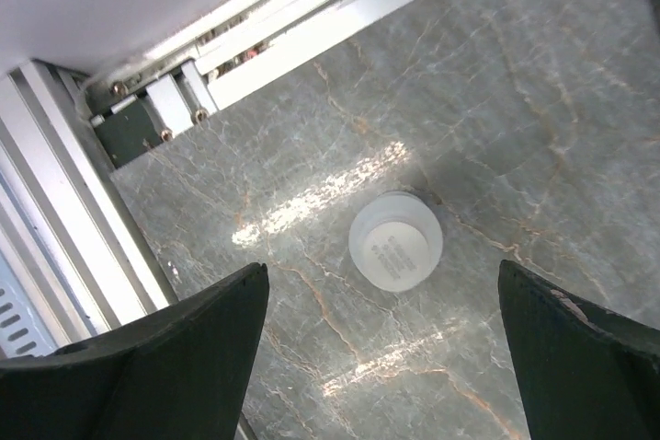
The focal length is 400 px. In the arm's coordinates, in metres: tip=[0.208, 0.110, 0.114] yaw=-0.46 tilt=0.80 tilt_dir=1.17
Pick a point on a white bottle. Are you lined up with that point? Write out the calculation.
White bottle: at (395, 235)
Spot straight below the gripper: (383, 267)
Gap right in the image ≈ 0.005 m
Gap up in the image ≈ 0.013 m
Image right, in the arm's axes = (cos(yaw), sin(yaw)) = (cos(-0.46), sin(-0.46)) = (0.896, -0.444)
Image up, in the arm's axes = (-sin(yaw), cos(yaw)) = (0.444, 0.896)
Move = gap right × image right + gap up × image up = 0.005 × (0.896, -0.444) + 0.013 × (0.444, 0.896) = (0.010, 0.009) m
New position = tip + move = (0.208, 0.110) + (0.010, 0.009) = (0.218, 0.119) m
Length of the move = √(0.010² + 0.009²) = 0.013 m
Lined up (within 0.02 m)? 0.013 < 0.02, so yes
